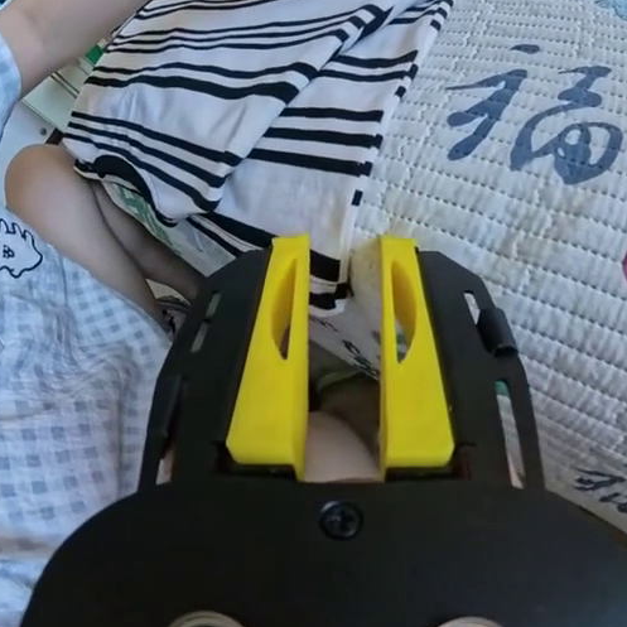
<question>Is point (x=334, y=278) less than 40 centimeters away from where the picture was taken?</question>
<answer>Yes.</answer>
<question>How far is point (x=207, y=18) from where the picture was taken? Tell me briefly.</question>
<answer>The camera sees point (x=207, y=18) at a depth of 30.2 centimeters.</answer>
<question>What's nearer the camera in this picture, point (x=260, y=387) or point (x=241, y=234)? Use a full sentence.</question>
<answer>Looking at point (x=260, y=387) and point (x=241, y=234), what sits nearer the lens is point (x=260, y=387).</answer>
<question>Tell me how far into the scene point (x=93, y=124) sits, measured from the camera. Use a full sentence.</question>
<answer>Seen from the camera, point (x=93, y=124) lies at a depth of 36.0 centimeters.</answer>
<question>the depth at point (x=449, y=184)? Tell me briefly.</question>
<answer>Point (x=449, y=184) sits 15.2 centimeters from the camera.</answer>
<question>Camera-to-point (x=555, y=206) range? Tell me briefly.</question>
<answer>Judging by eye, point (x=555, y=206) is 12.7 centimeters from the camera.</answer>
